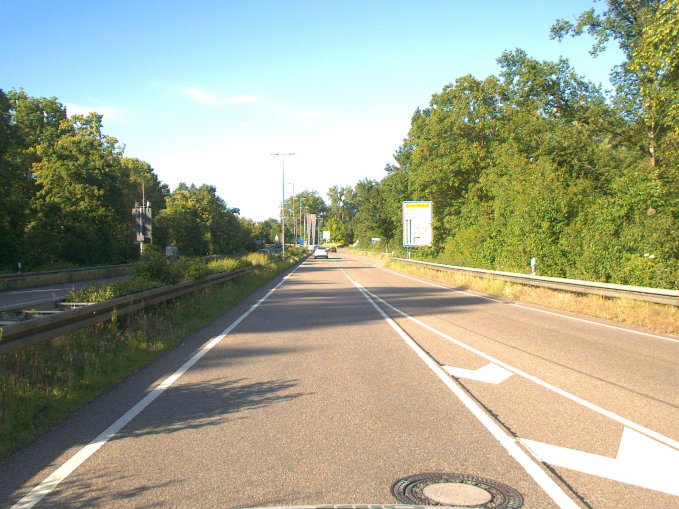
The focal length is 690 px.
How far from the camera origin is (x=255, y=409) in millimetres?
6772

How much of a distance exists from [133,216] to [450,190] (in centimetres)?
2785

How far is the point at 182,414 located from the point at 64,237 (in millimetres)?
44212

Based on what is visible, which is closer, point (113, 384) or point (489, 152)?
point (113, 384)

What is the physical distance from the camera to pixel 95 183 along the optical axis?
5033 centimetres

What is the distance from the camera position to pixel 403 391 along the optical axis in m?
7.70

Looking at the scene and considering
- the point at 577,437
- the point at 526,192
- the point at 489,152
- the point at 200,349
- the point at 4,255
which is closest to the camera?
the point at 577,437

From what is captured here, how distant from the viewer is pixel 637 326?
1492 centimetres

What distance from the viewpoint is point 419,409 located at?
6.81 metres

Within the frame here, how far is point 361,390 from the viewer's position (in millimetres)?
7720

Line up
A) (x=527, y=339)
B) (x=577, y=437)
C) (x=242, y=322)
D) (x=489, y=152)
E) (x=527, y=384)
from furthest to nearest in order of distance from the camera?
(x=489, y=152) → (x=242, y=322) → (x=527, y=339) → (x=527, y=384) → (x=577, y=437)

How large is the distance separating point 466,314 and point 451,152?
105 feet

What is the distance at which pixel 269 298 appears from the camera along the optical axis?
2177 centimetres

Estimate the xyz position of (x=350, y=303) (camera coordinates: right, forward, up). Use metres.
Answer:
(0.32, 20.08, -1.39)

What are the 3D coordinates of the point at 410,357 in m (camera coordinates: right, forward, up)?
(1.06, 10.22, -1.46)

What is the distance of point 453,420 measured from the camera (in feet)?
21.2

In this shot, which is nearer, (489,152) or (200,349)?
(200,349)

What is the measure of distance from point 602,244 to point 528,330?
1152 cm

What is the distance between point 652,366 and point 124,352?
7.52 m

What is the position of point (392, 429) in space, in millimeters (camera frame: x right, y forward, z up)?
(474, 6091, -1477)

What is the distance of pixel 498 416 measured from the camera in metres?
6.59

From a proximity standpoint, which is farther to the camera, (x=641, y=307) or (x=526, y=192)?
(x=526, y=192)

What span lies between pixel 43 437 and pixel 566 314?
47.9ft
